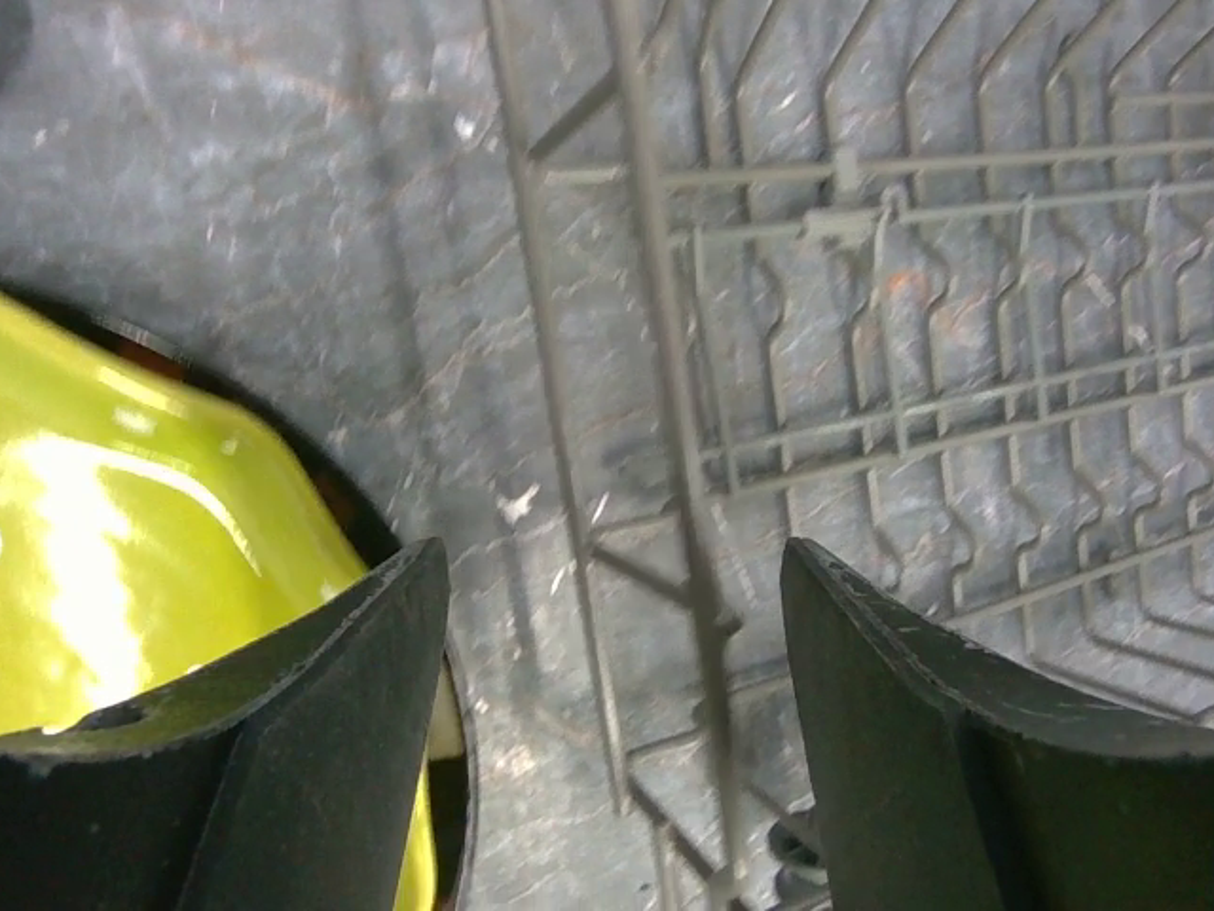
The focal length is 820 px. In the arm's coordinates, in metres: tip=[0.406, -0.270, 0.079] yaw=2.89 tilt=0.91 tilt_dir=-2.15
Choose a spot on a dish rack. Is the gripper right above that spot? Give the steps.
Dish rack: at (1017, 238)
Where the gripper would land: (520, 524)
Error right in the image ≈ 0.165 m
Error up in the image ≈ 0.084 m
Image right, in the arm's axes = (cos(yaw), sin(yaw)) = (cos(2.89), sin(2.89)) = (-0.969, 0.249)
Image up, in the arm's axes = (-sin(yaw), cos(yaw)) = (-0.249, -0.969)
Move = error right × image right + error up × image up = 0.165 × (-0.969, 0.249) + 0.084 × (-0.249, -0.969) = (-0.181, -0.040) m
Target = tip + move = (0.406, -0.270) + (-0.181, -0.040) = (0.225, -0.310) m
Distance to move = √((-0.181)² + (-0.040)²) = 0.185 m
Lined up (within 0.02 m)? 0.185 ≥ 0.02, so no
